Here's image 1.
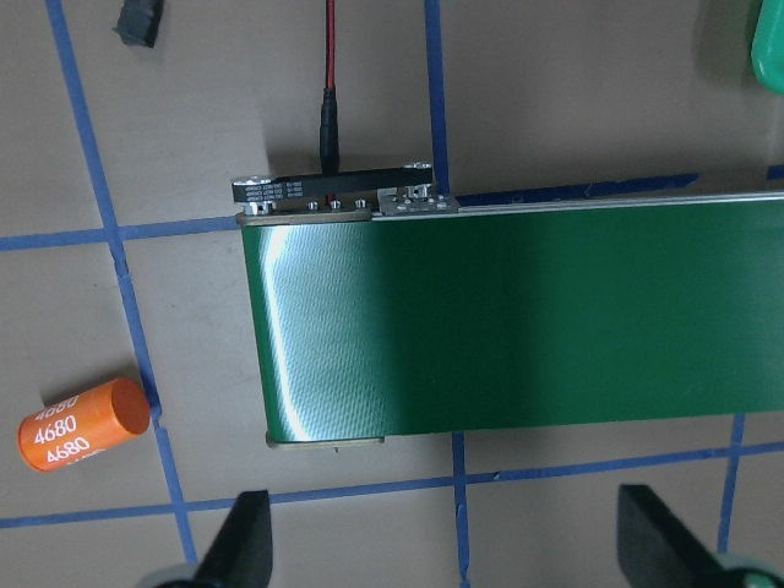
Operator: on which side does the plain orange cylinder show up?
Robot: left
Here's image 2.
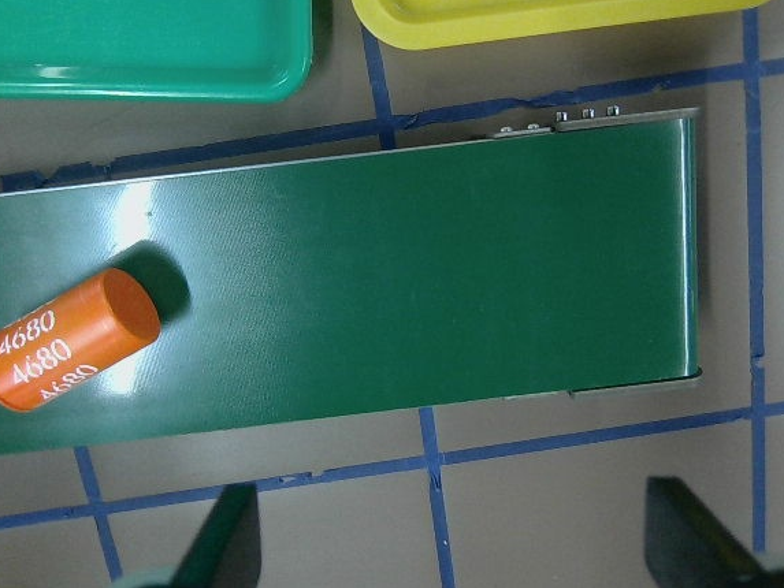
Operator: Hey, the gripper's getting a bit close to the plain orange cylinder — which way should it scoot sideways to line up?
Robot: left
